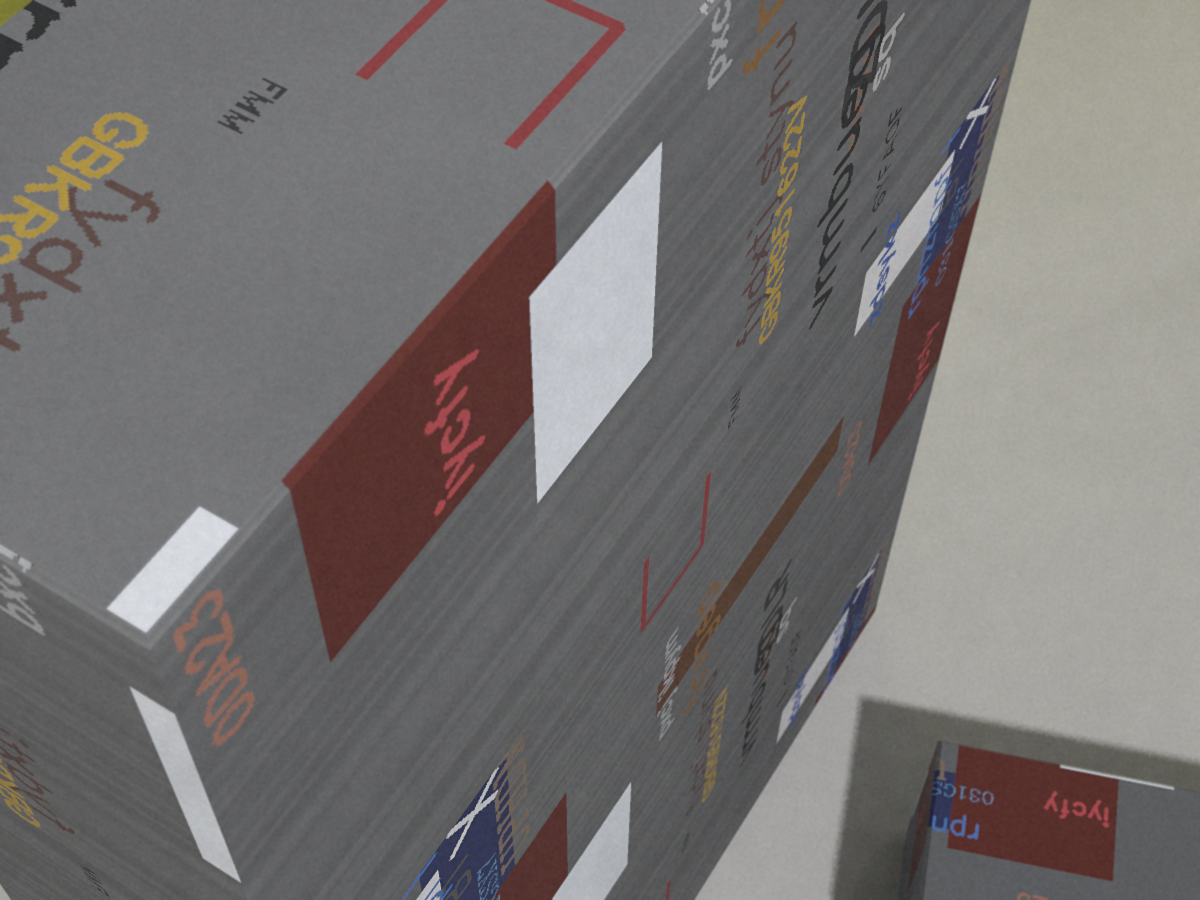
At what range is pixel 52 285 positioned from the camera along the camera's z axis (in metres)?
0.158

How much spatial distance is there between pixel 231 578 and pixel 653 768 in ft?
0.595

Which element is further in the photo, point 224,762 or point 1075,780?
point 1075,780

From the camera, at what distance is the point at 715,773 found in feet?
1.216

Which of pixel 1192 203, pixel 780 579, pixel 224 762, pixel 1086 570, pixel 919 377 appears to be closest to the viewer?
pixel 224 762

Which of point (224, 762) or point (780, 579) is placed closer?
point (224, 762)

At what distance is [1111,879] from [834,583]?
0.270ft

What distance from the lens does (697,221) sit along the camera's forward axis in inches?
8.05

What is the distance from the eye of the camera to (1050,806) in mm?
382

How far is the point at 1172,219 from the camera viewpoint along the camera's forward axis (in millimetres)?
545

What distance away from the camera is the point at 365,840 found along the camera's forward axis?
0.201 m

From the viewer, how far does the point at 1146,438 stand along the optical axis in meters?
0.498

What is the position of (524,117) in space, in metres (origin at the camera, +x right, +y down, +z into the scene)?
(-0.007, -0.031, 0.170)

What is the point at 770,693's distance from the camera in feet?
1.262

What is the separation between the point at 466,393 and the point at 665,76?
3.7cm

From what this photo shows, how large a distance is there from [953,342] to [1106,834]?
0.580 ft

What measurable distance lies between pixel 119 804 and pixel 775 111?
4.12 inches

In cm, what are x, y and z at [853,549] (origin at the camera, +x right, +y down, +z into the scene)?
(5.5, 2.1, 39.4)

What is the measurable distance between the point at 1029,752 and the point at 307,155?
32.2cm

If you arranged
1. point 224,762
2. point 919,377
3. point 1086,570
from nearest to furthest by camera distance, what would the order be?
point 224,762 → point 919,377 → point 1086,570

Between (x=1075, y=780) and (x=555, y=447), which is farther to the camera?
(x=1075, y=780)

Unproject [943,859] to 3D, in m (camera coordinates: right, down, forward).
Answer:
(0.070, 0.084, 0.375)

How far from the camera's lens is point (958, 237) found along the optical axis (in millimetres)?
340
